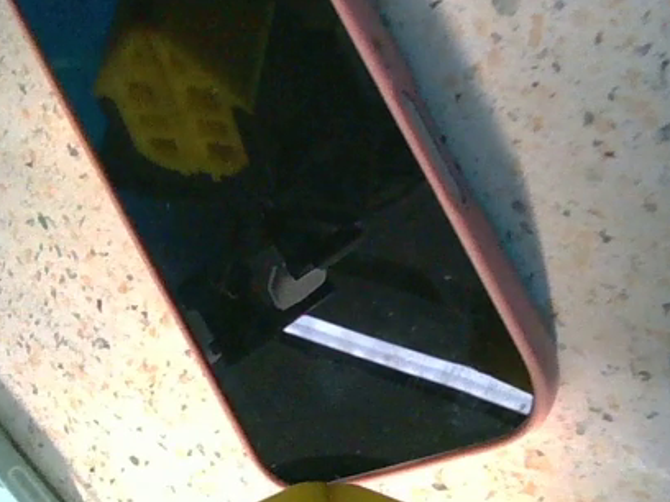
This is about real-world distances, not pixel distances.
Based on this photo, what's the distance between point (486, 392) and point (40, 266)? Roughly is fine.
14 centimetres
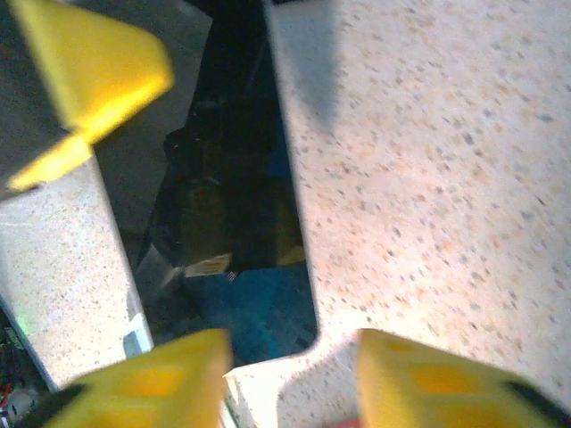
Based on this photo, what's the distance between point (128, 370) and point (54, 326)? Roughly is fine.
37 centimetres
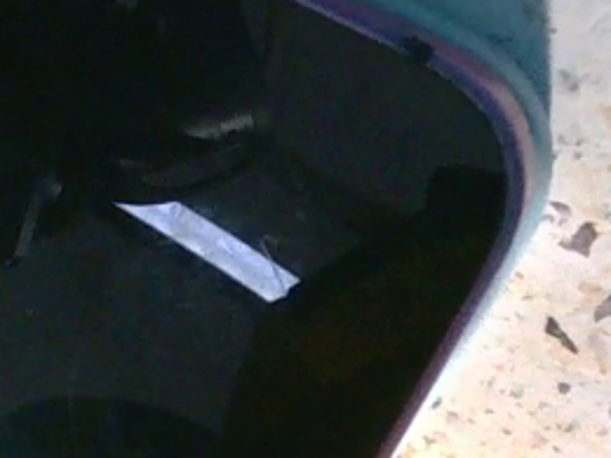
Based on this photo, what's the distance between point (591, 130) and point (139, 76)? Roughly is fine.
4 centimetres
